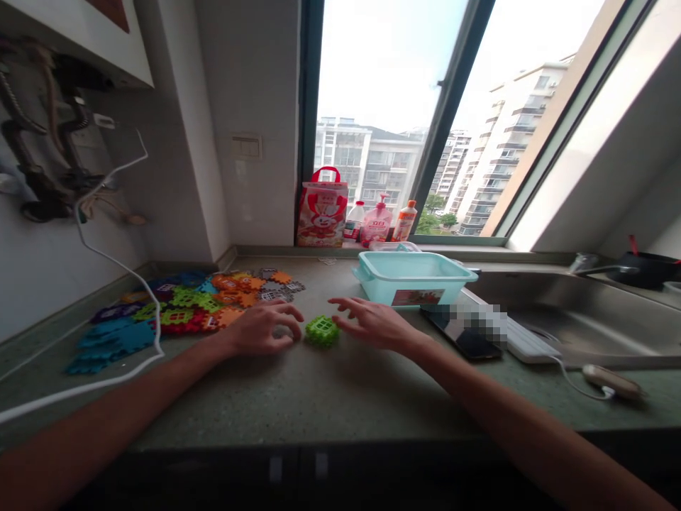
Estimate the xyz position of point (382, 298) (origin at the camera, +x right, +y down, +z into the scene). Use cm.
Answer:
(9.4, 12.9, 51.5)

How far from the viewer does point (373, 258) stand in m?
0.596

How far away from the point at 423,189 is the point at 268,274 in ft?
2.209

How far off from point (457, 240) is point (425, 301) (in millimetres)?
664

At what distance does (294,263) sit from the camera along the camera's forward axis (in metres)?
0.722

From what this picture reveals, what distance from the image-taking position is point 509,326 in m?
0.475

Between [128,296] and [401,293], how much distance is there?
626 millimetres

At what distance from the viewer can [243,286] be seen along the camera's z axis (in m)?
0.530

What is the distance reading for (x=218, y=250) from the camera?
24.26 inches

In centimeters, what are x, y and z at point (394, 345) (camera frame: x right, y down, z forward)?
(7.8, 17.5, 33.9)

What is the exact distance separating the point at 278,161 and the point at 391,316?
110.6 cm

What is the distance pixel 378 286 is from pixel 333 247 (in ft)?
1.109

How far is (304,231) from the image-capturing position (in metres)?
0.751

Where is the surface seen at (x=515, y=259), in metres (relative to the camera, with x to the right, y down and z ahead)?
(0.736, 0.018, 1.012)

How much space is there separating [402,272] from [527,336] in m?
0.274

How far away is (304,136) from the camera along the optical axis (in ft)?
2.222

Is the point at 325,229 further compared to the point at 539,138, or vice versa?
the point at 539,138

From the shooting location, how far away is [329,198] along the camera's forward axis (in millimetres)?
681

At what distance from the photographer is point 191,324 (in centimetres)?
38.8
